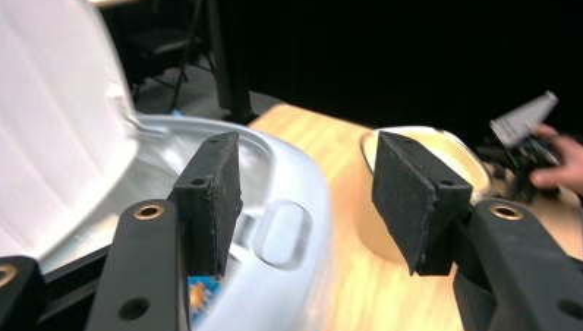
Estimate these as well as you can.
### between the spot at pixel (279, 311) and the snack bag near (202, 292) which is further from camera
the snack bag near (202, 292)

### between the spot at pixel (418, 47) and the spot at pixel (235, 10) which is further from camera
the spot at pixel (235, 10)

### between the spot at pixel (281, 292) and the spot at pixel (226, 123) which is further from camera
the spot at pixel (226, 123)

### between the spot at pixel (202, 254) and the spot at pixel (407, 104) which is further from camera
the spot at pixel (407, 104)

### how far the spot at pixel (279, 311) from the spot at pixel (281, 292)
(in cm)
0.8 centimeters

